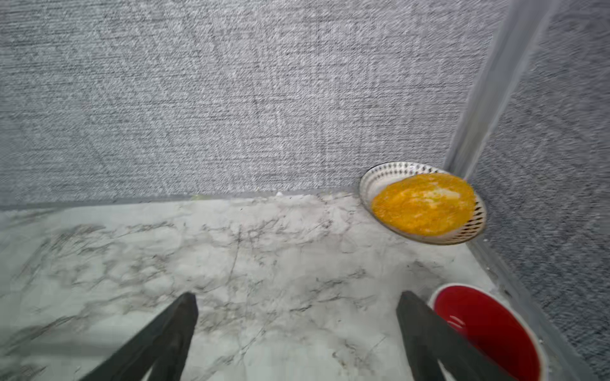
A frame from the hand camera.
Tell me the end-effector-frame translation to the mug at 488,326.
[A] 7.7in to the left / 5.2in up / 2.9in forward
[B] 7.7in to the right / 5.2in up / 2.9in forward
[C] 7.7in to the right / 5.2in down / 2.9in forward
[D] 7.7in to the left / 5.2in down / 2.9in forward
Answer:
C
